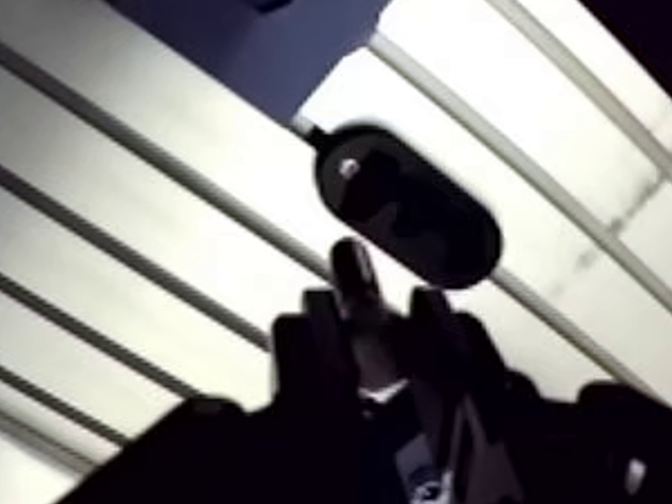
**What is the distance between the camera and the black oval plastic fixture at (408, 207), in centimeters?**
approx. 38 centimeters

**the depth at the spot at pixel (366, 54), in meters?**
approx. 0.36 meters

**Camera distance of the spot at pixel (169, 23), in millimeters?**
approx. 277 millimeters

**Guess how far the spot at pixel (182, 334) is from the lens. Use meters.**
approx. 0.42 meters

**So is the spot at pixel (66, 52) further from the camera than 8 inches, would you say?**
yes

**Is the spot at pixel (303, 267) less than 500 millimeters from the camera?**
yes

